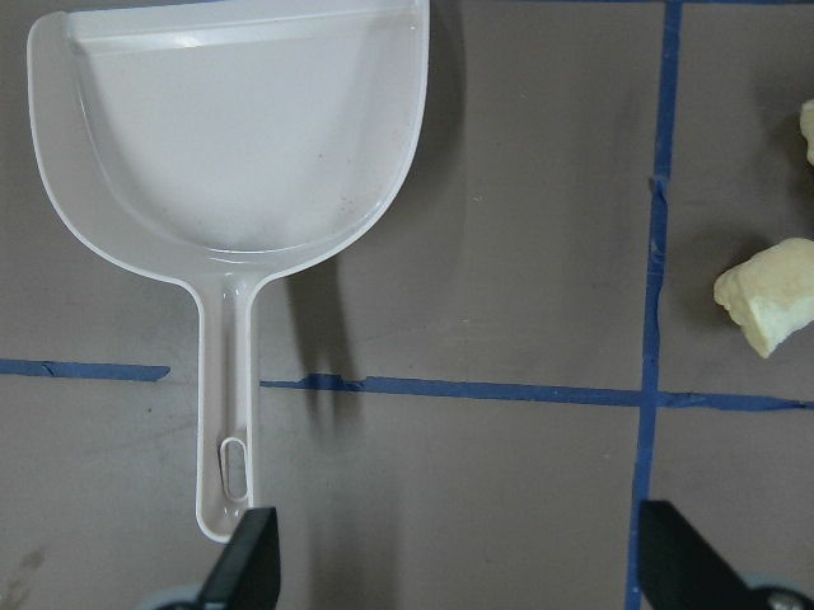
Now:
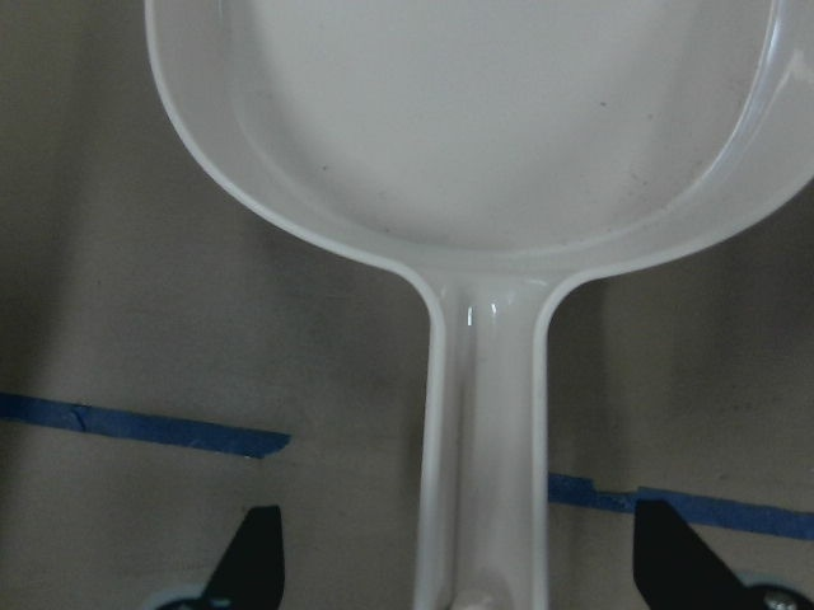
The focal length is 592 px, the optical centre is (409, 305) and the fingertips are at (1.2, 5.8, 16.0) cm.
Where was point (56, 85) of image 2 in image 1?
out of view
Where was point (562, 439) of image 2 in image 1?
[321, 352]
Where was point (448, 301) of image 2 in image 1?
[212, 293]
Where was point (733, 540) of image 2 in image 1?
[420, 401]
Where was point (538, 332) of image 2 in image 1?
[248, 307]
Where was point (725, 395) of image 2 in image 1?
[411, 320]
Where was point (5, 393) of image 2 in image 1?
[2, 359]
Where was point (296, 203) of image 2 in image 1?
[150, 236]
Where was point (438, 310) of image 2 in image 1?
[200, 302]
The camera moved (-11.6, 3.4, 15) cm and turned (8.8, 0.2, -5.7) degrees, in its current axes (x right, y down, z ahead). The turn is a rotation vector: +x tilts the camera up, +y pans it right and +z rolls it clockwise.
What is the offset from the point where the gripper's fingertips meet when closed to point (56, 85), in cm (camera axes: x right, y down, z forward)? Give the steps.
Match in image 1: out of view, so can't triangulate
Depth ≈ 23.0 cm
Right of the camera = (x − centre x) × depth ÷ focal length = (56 − 409) × 23.0 ÷ 592 = -13.7 cm
Down from the camera = (y − centre y) × depth ÷ focal length = (85 − 305) × 23.0 ÷ 592 = -8.5 cm
From the fingertips = (right, down, depth) − fingertips = (-13.7, -8.5, 23.0) − (1.2, 5.8, 16.0) = (-14.9, -14.3, 7.0) cm
Would closing now pinch that exact spot? no
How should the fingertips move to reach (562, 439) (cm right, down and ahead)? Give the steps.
Match in image 1: (321, 352)
Lens distortion: small
Corrected for the turn = (321, 352) rotated by (-8.8, -0.2, 5.7) degrees = (308, 436)
Shift in x = 308 − 562 = -254 px
Pixels from centre = 308 − 409 = -101 px
Depth = (focal length × move right − pixels from centre × move ahead) ÷ shift = (592 × (-11.6) − (-101) × 15) ÷ (-254) = (-6867.2 − (-1515)) ÷ (-254) = -5352.2 ÷ (-254) = 21.1 cm
Right of the camera = (x − centre x) × depth ÷ focal length = (562 − 409) × 21.1 ÷ 592 = 5.5 cm
Down from the camera = (y − centre y) × depth ÷ focal length = (439 − 305) × 21.1 ÷ 592 = 4.8 cm
From the fingertips = (right, down, depth) − fingertips = (5.5, 4.8, 21.1) − (1.2, 5.8, 16.0) = (4.3, -1.0, 5.1) cm
Would closing now pinch that exact spot? no
